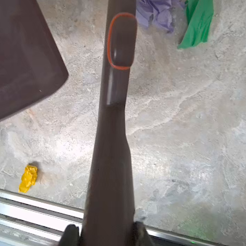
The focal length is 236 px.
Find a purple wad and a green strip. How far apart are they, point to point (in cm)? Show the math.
Purple wad: at (157, 8), depth ≈ 28.8 cm
Green strip: at (199, 20), depth ≈ 26.7 cm
Difference in the image plane ≈ 4.7 cm
Depth difference = 28.8 − 26.7 = 2.1 cm
Straight-line distance = √(difference in the image plane² + depth difference²) = √(4.7² + 2.1²) = 5.1 cm
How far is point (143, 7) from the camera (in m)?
0.298
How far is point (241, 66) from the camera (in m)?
0.283
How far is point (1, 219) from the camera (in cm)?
41.8
